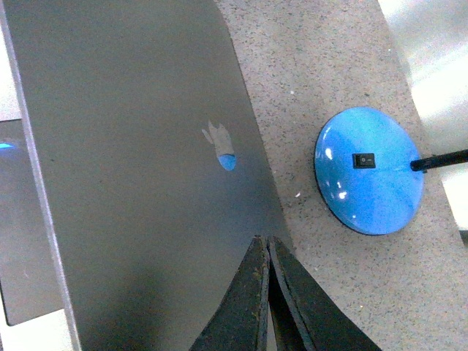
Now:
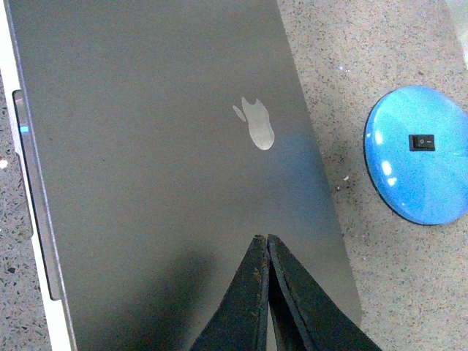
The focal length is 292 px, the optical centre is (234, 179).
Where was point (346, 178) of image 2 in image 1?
[297, 195]
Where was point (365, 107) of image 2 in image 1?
[315, 128]
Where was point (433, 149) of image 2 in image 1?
[374, 166]
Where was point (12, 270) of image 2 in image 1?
out of view
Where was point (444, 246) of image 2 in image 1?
[391, 253]
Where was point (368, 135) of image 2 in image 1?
[317, 154]
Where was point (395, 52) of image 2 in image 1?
[342, 76]
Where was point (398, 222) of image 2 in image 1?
[348, 234]
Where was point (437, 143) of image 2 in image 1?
[378, 161]
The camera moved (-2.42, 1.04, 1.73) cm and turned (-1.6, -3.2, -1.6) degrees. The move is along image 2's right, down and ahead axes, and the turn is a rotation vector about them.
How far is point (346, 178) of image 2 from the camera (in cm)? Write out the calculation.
In image 1: (297, 195)
Lens distortion: small
With the camera's turn undone = (297, 195) rotated by (1.6, 3.2, 1.6) degrees = (314, 189)
Shift in x = 314 - 346 = -32 px
Pixels from centre = 314 - 234 = 80 px
Depth = (focal length * move right - pixels from centre * move ahead) / shift = (292 * (-2.42) - 80 * 1.73) / (-32) = (-706.64 - 138.4) / (-32) = -845.04 / (-32) = 26.4 cm
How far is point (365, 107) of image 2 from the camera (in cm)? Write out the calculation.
In image 1: (315, 128)
Lens distortion: small
With the camera's turn undone = (315, 128) rotated by (1.6, 3.2, 1.6) degrees = (335, 121)
Shift in x = 335 - 365 = -30 px
Pixels from centre = 335 - 234 = 101 px
Depth = (focal length * move right - pixels from centre * move ahead) / shift = (292 * (-2.42) - 101 * 1.73) / (-30) = (-706.64 - 174.73) / (-30) = -881.37 / (-30) = 29.4 cm
